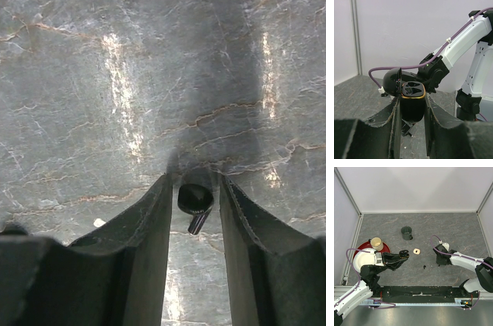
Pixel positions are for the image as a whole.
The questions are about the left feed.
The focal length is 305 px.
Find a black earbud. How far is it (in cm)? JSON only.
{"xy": [195, 199], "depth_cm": 14.9}
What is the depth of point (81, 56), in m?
0.132
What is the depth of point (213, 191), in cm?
15.4
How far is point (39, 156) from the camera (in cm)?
15.3
